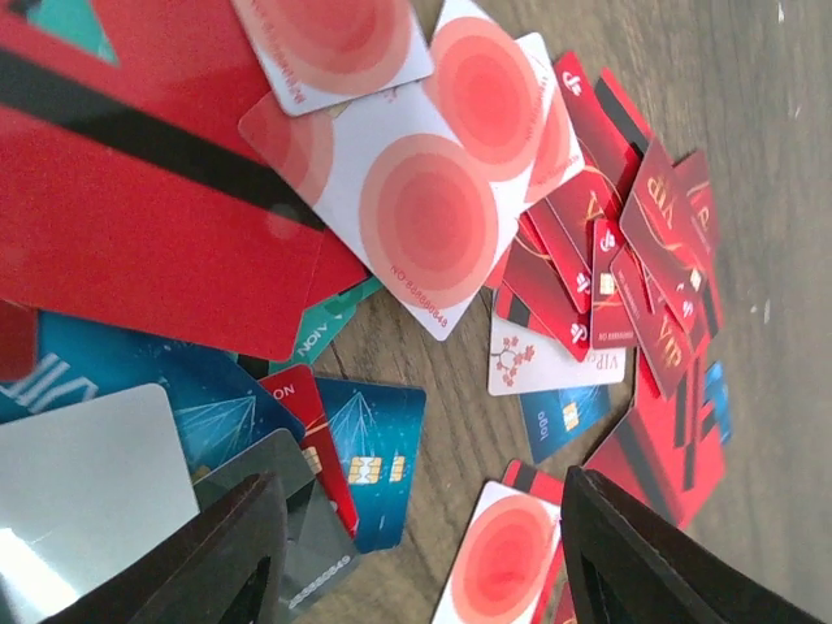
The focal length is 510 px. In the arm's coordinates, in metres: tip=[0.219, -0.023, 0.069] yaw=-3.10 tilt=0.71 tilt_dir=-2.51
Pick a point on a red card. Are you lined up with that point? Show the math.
Red card: at (293, 386)
Where the gripper would land, going straight down: (307, 433)
Gap right in the picture ≈ -0.003 m
Gap up in the picture ≈ 0.014 m
Picture right, in the arm's axes = (cos(yaw), sin(yaw)) = (cos(-3.10), sin(-3.10)) = (-0.999, -0.042)
Picture up, in the arm's axes = (-sin(yaw), cos(yaw)) = (0.042, -0.999)
Move = gap right * picture right + gap up * picture up = -0.003 * (-0.999, -0.042) + 0.014 * (0.042, -0.999) = (0.004, -0.014) m
New position = tip + move = (0.219, -0.023) + (0.004, -0.014) = (0.223, -0.037) m
Distance to move = sqrt(0.004^2 + (-0.014)^2) = 0.015 m
Lined up (within 0.02 m)? 0.015 < 0.02, so yes
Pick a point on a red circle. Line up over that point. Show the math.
Red circle: at (429, 211)
Where the gripper would land, going straight down: (307, 433)
Gap right in the picture ≈ 0.043 m
Gap up in the picture ≈ 0.063 m
Picture right, in the arm's axes = (cos(yaw), sin(yaw)) = (cos(-3.10), sin(-3.10)) = (-0.999, -0.042)
Picture up, in the arm's axes = (-sin(yaw), cos(yaw)) = (0.042, -0.999)
Move = gap right * picture right + gap up * picture up = 0.043 * (-0.999, -0.042) + 0.063 * (0.042, -0.999) = (-0.040, -0.065) m
New position = tip + move = (0.219, -0.023) + (-0.040, -0.065) = (0.179, -0.088) m
Distance to move = sqrt((-0.040)^2 + (-0.065)^2) = 0.076 m
Lined up already (within 0.02 m)? 0.076 >= 0.02, so no
